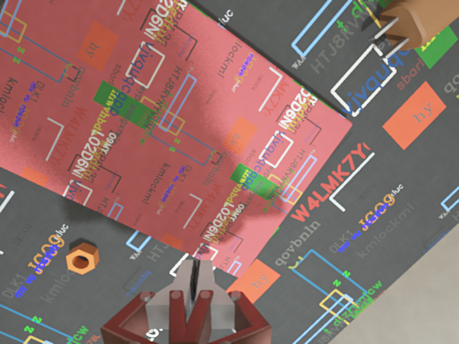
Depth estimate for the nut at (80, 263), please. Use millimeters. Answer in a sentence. The distance from the camera to the nut at (80, 263) is 172 mm.
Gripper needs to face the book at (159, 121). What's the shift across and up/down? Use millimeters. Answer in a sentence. In the wrist camera view, aligning the jaws with the book at (159, 121) takes a move of 20 mm to the left and 86 mm up.
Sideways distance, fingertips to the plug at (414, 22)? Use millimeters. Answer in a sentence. The side offset from the fingertips to the plug at (414, 22) works out to 114 mm to the right.
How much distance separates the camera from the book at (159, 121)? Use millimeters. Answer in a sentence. The book at (159, 121) lies at roughly 146 mm from the camera.
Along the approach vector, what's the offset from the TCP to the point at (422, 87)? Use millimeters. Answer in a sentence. In the pointing direction, the distance still to close between the jaws and the point at (422, 87) is 51 mm.
